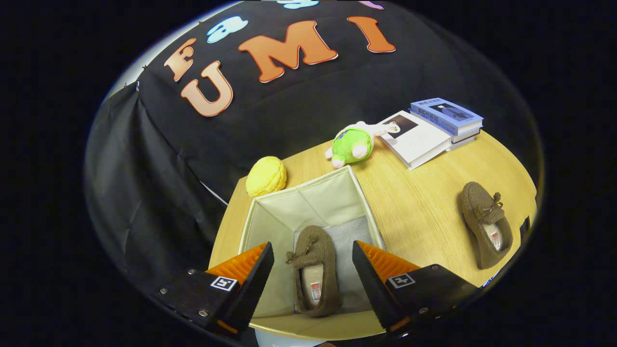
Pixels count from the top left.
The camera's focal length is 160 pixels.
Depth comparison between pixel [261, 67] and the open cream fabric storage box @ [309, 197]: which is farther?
pixel [261, 67]
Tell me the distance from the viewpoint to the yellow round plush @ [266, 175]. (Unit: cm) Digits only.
50.0
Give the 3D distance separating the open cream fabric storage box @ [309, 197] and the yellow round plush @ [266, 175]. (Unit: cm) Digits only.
27.6
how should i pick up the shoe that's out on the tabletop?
grip it gently by its side
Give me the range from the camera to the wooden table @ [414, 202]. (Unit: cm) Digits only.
29.5
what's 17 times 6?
17 times 6 is 102.
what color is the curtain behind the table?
the curtain behind the table is black.
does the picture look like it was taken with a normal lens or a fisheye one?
it looks like a fisheye, with a curved view and dark corners.
